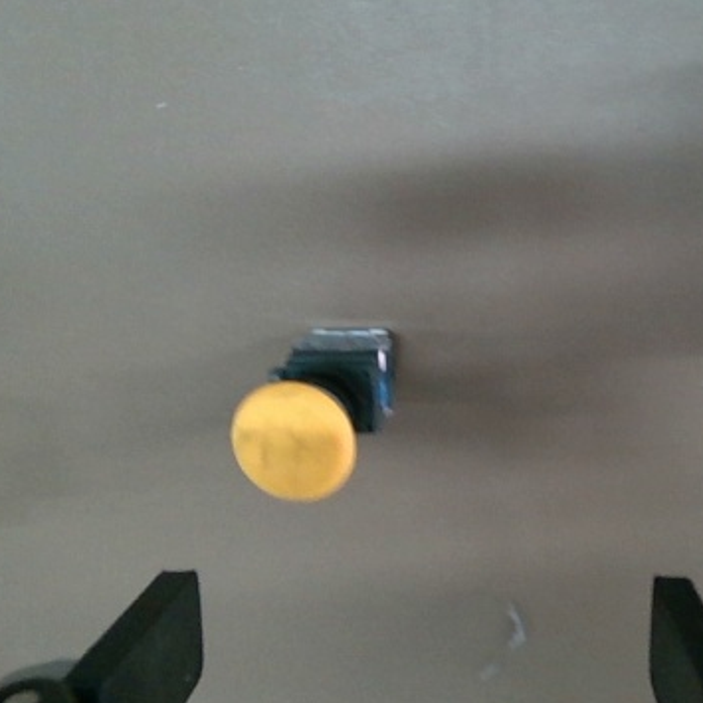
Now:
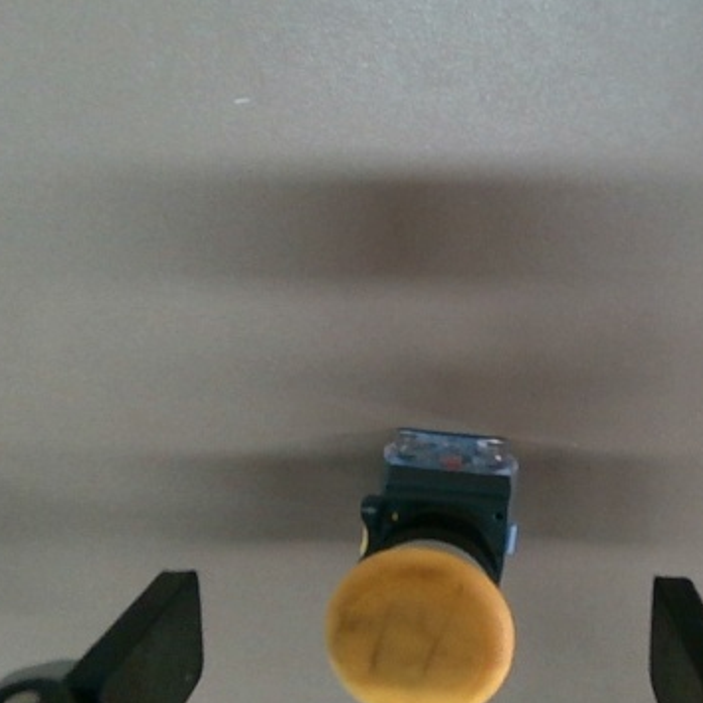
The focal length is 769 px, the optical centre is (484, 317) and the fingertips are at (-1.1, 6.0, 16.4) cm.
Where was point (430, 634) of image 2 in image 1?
[296, 437]
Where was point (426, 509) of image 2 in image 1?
[312, 372]
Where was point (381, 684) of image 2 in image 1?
[271, 473]
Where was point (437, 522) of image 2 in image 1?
[315, 377]
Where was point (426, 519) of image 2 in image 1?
[309, 376]
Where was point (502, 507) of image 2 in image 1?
[368, 368]
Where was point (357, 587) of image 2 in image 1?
[246, 410]
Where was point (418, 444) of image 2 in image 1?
[320, 336]
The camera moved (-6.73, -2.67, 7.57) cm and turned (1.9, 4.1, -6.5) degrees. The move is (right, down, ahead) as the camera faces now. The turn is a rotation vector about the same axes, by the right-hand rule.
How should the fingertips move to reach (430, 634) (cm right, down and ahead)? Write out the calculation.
Same point in image 1: (296, 437)
Lens distortion: small
Corrected for the turn = (296, 437) rotated by (-1.9, -4.1, 6.5) degrees = (221, 440)
Parallax in x = 221 - 430 = -209 px
Pixels from centre = 221 - 484 = -263 px
Depth = (focal length * move right - pixels from centre * move ahead) / parallax = (769 * (-6.73) - (-263) * 7.57) / (-209) = (-5175.37 - (-1990.91)) / (-209) = -3184.46 / (-209) = 15.2 cm
Right of the camera = (x - centre x) * depth / focal length = (430 - 484) * 15.2 / 769 = -1.1 cm
Down from the camera = (y - centre y) * depth / focal length = (634 - 317) * 15.2 / 769 = 6.3 cm
From the fingertips = (right, down, depth) - fingertips = (-1.1, 6.3, 15.2) - (-1.1, 6.0, 16.4) = (0.0, 0.3, -1.2) cm
Between the fingers? yes
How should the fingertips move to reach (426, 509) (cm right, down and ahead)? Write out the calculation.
Same point in image 1: (312, 372)
Lens distortion: small
Corrected for the turn = (312, 372) rotated by (-1.9, -4.1, 6.5) degrees = (246, 376)
Parallax in x = 246 - 426 = -180 px
Pixels from centre = 246 - 484 = -238 px
Depth = (focal length * move right - pixels from centre * move ahead) / parallax = (769 * (-6.73) - (-238) * 7.57) / (-180) = (-5175.37 - (-1801.66)) / (-180) = -3373.71 / (-180) = 18.7 cm
Right of the camera = (x - centre x) * depth / focal length = (426 - 484) * 18.7 / 769 = -1.4 cm
Down from the camera = (y - centre y) * depth / focal length = (509 - 317) * 18.7 / 769 = 4.7 cm
From the fingertips = (right, down, depth) - fingertips = (-1.4, 4.7, 18.7) - (-1.1, 6.0, 16.4) = (-0.3, -1.3, 2.3) cm
Between the fingers? no
